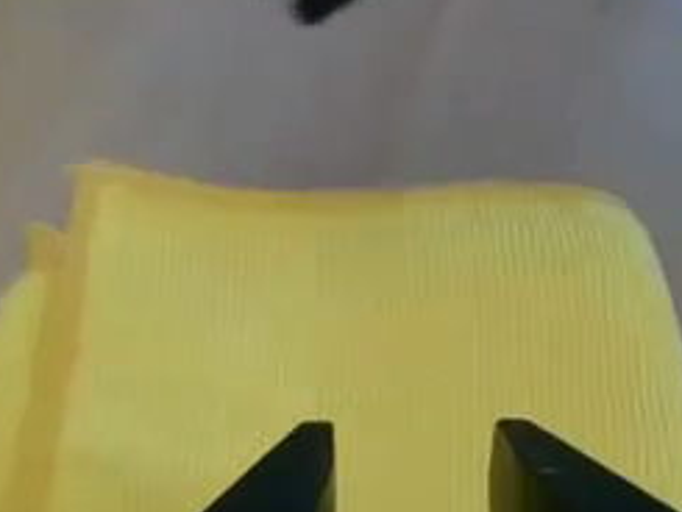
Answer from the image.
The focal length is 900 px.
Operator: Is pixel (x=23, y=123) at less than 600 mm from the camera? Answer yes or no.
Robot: yes
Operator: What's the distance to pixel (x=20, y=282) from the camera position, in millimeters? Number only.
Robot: 208
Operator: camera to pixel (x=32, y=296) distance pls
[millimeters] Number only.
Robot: 205
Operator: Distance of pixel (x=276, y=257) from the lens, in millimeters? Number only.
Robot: 220
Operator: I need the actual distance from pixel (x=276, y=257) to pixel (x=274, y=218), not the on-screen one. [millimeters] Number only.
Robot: 11
